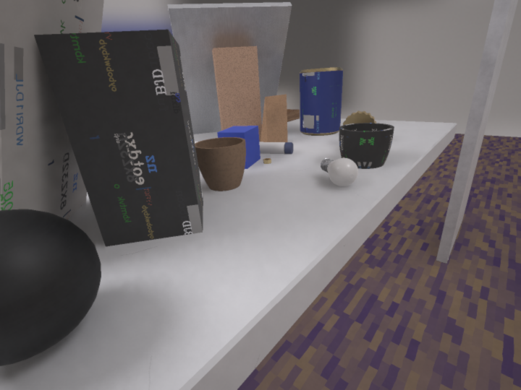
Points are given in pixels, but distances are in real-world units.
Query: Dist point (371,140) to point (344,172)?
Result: 7 cm
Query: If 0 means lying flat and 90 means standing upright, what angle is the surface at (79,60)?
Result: 90 deg
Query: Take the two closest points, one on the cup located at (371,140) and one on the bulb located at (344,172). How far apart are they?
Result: 3 cm
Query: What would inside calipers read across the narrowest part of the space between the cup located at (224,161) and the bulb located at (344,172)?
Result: 8 cm
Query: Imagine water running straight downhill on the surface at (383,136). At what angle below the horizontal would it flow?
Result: 89 deg
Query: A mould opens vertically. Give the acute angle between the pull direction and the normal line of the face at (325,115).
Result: 90 deg
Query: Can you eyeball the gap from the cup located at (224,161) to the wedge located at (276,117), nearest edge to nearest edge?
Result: 14 cm
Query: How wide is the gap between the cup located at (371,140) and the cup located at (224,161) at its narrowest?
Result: 11 cm
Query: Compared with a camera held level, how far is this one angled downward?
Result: 23 deg
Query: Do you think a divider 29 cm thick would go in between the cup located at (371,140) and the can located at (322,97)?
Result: no
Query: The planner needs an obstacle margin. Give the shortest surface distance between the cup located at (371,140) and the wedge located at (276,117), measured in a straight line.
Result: 13 cm
